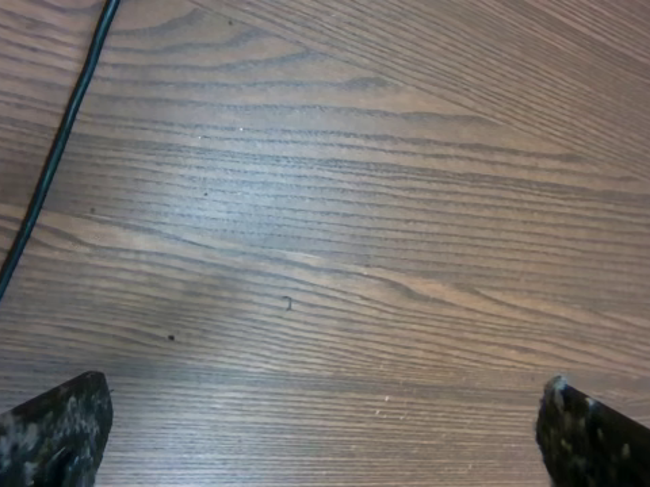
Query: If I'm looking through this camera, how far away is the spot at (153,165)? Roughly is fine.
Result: 232 mm
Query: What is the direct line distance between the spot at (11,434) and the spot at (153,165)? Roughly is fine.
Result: 183 mm
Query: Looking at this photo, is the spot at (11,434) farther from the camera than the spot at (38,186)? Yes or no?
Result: no
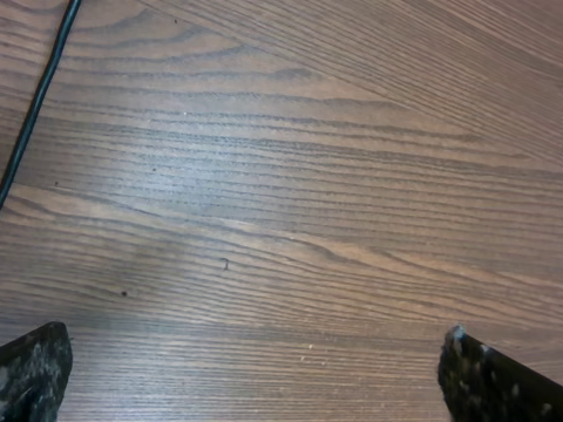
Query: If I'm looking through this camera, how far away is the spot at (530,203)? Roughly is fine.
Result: 402 mm
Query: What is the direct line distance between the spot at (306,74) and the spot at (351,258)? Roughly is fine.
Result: 146 mm
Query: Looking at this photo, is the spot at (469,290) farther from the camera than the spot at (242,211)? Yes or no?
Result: yes
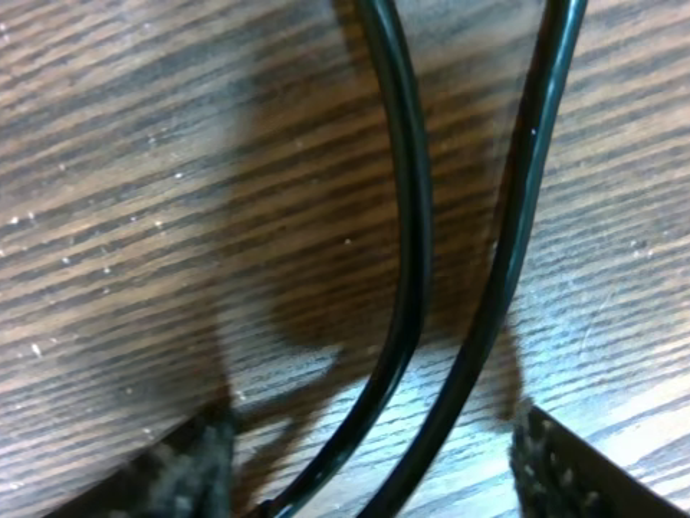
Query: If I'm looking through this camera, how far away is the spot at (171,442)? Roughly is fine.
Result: 75 mm
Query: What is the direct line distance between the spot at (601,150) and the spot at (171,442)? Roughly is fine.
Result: 84 mm
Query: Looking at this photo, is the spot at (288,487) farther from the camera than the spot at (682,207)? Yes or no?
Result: yes
